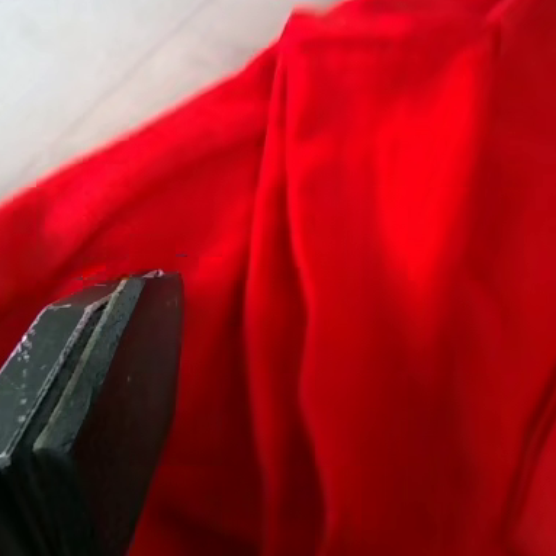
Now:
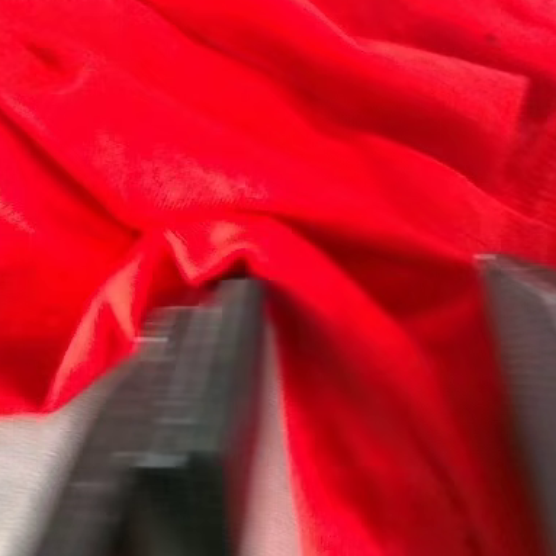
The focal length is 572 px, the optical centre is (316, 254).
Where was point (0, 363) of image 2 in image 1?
out of view
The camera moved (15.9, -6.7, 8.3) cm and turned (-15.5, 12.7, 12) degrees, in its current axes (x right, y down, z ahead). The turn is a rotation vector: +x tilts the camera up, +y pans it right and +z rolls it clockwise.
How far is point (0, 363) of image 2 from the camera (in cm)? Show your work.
Match in image 1: out of view, so can't triangulate
Depth ~ 8.7 cm
